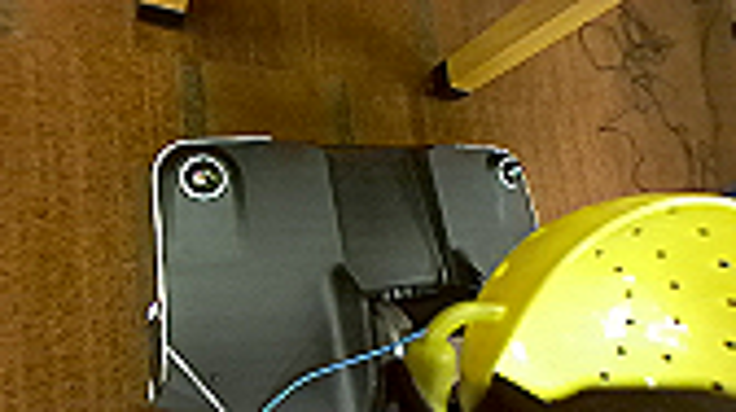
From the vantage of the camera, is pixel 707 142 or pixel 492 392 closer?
pixel 492 392

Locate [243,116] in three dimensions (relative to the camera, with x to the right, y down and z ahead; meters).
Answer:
(-0.258, -0.187, 0.824)

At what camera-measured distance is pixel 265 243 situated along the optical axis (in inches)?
20.07

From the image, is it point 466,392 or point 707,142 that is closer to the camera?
point 466,392

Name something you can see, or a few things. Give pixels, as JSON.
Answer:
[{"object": "yellow perforated bowl", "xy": [615, 300]}]

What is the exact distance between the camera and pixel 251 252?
1.641ft

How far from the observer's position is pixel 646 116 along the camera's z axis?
1.61 meters

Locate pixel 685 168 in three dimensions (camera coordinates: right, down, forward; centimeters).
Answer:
(135.9, -16.0, 169.7)

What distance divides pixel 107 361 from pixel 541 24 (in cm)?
101.0

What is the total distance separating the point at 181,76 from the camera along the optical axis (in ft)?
2.55

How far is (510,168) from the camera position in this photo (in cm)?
75.2

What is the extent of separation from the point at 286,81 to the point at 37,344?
2.148 ft

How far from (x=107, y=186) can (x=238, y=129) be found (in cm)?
25.7

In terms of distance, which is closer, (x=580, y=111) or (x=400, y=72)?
(x=400, y=72)

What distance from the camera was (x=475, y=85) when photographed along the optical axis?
1027 mm

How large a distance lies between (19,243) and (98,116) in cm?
24.2

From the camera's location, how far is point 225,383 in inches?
17.72

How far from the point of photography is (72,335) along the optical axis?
64.5 centimetres
